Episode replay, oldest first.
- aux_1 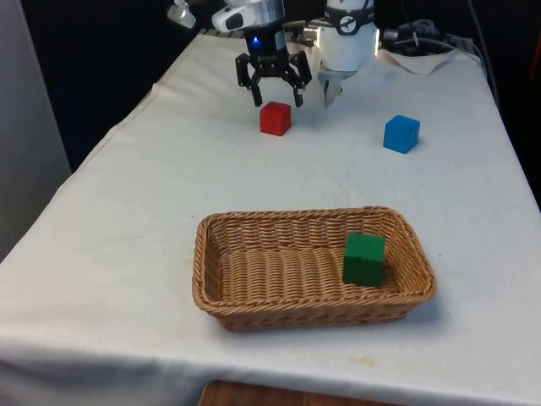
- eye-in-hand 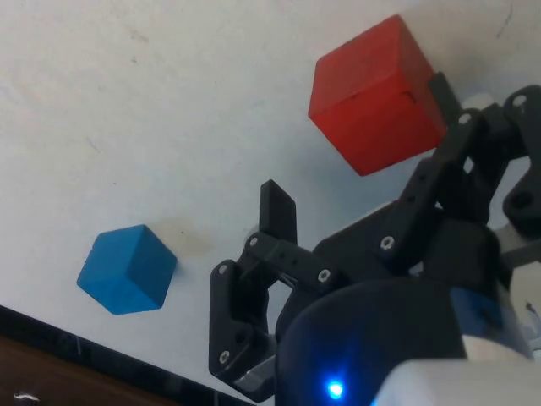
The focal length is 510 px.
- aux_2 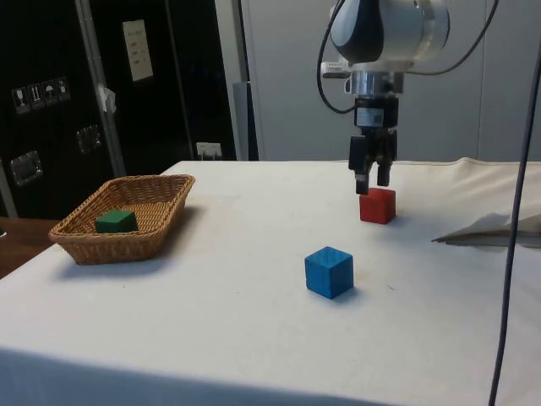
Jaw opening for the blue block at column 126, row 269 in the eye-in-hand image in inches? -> Approximately 2.7 inches.
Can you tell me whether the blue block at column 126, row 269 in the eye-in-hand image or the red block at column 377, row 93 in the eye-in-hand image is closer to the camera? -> The red block is nearer.
